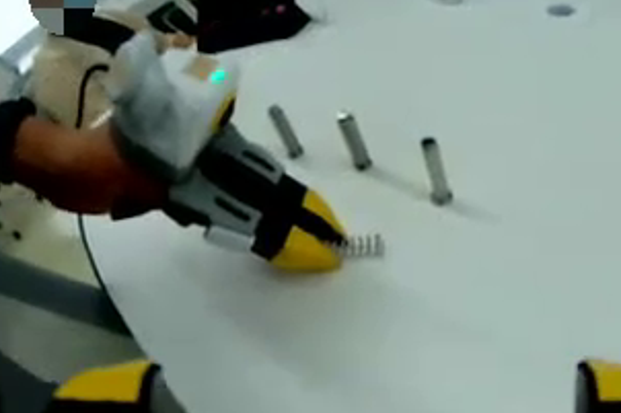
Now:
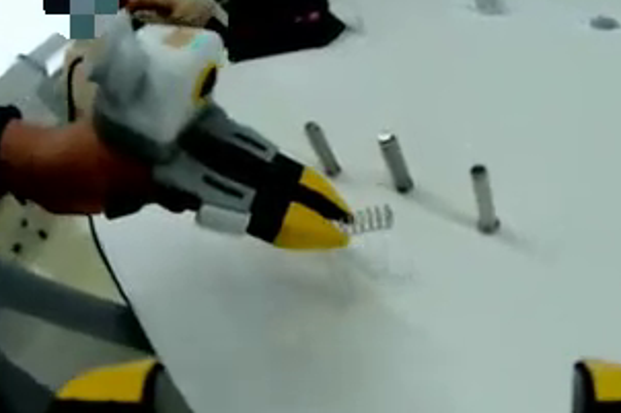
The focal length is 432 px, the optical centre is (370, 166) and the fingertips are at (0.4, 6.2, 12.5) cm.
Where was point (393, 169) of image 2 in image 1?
[352, 147]
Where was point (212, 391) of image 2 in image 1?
[205, 384]
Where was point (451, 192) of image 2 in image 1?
[408, 168]
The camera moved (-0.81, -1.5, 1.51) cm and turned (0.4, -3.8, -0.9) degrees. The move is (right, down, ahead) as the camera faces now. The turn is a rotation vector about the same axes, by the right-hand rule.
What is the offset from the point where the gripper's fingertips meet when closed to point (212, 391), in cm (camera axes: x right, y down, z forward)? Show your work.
Same point in image 1: (205, 384)
Lens distortion: too large to triangulate
Depth by eye ≈ 26.8 cm
Right of the camera ≈ -11.4 cm
Down from the camera ≈ 16.3 cm
Offset = (right, down, depth) - fingertips = (-11.4, 16.3, 26.8) - (0.4, 6.2, 12.5) = (-11.8, 10.1, 14.3) cm
Between the fingers? no
